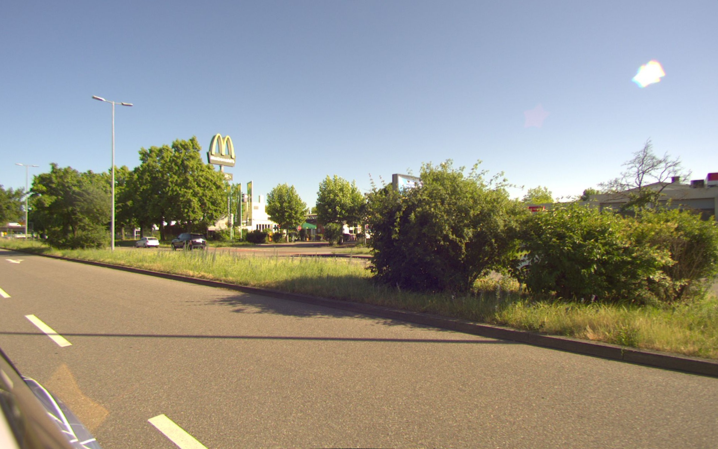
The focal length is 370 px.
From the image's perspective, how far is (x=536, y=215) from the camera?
6.22 m

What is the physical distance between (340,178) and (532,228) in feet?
131

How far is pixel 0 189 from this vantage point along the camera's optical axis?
6490cm

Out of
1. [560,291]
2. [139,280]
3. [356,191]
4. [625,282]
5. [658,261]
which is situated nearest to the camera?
[658,261]

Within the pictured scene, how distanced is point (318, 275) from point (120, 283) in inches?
242

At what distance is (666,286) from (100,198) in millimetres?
31100

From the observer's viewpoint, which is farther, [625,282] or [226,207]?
[226,207]

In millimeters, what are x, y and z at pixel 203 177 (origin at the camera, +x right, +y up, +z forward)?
(-22995, 6798, 57214)

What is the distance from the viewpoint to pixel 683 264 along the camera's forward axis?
217 inches

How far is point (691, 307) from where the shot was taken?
519 cm

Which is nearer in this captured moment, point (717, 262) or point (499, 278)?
point (717, 262)

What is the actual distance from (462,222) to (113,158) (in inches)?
1042

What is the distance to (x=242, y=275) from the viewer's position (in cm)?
1005

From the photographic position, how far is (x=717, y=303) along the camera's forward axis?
17.4 feet

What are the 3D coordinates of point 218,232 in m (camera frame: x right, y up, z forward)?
(-22.16, -1.57, 61.54)

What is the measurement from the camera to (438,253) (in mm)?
6967

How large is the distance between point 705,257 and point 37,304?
1215cm

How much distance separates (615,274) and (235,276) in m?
8.37

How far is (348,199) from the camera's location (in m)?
43.5

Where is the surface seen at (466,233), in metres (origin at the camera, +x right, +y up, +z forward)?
(1.88, -0.17, 6.18)

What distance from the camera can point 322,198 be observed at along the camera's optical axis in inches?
1717

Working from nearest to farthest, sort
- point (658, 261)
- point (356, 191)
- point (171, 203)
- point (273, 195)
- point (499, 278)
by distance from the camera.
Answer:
point (658, 261) < point (499, 278) < point (356, 191) < point (273, 195) < point (171, 203)

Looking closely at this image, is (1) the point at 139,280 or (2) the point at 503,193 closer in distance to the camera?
(2) the point at 503,193
